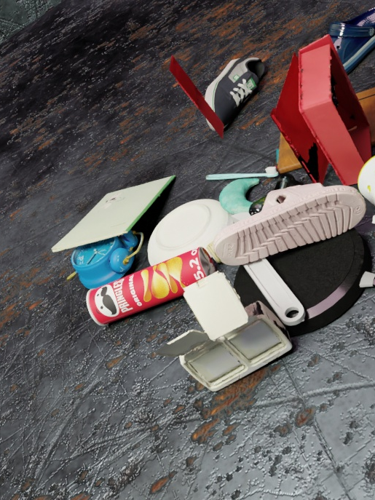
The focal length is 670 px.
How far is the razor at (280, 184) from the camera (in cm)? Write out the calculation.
Opposite edges: (248, 213), (298, 180)
Real size across the view ≈ 10.1 cm
Size in pixels = √((298 − 248)² + (213 − 180)²) = 60 px
Distance from the camera = focal length × real size ÷ size in pixels = 670 × 10.1 ÷ 60 = 112.8 cm
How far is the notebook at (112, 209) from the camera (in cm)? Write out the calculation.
Opposite edges: (51, 251), (174, 176)
Real size across the view ≈ 29.1 cm
Size in pixels = √((174 − 51)² + (251 − 176)²) = 144 px
Distance from the camera = focal length × real size ÷ size in pixels = 670 × 29.1 ÷ 144 = 135.4 cm
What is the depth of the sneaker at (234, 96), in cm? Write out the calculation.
Opposite edges: (259, 58), (215, 113)
Real size across the view ≈ 15.5 cm
Size in pixels = √((259 − 215)² + (113 − 58)²) = 70 px
Distance from the camera = focal length × real size ÷ size in pixels = 670 × 15.5 ÷ 70 = 148.4 cm
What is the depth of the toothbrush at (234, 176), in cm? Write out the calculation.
Opposite edges: (205, 176), (278, 173)
Real size across the view ≈ 14.2 cm
Size in pixels = √((278 − 205)² + (176 − 173)²) = 73 px
Distance from the camera = focal length × real size ÷ size in pixels = 670 × 14.2 ÷ 73 = 130.3 cm
